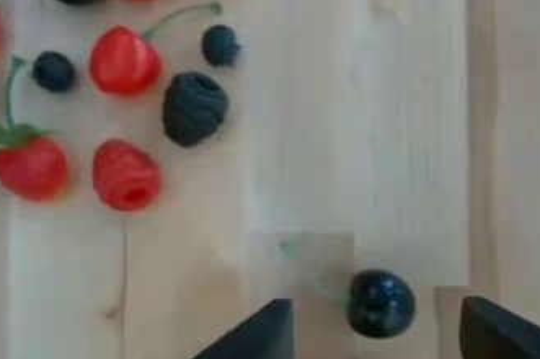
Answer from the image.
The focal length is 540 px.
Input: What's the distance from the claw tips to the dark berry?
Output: 7.5 centimeters
